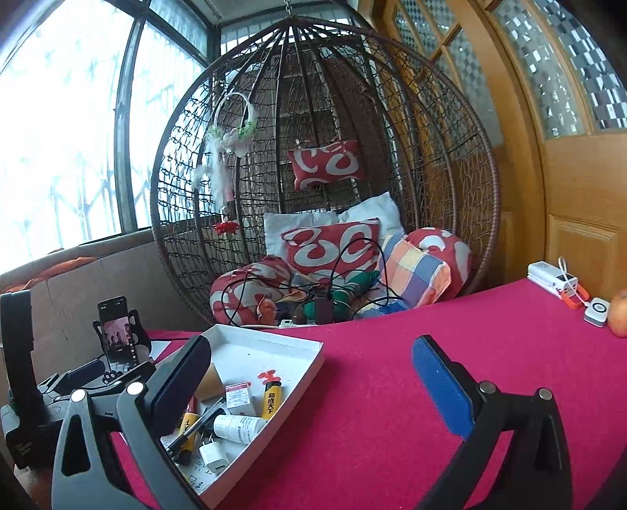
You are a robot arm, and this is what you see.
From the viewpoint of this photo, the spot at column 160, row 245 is 55 centimetres away.
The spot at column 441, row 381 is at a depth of 8 centimetres.
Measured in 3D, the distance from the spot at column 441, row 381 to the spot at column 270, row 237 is 94 centimetres.
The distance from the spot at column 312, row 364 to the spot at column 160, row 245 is 50 centimetres.
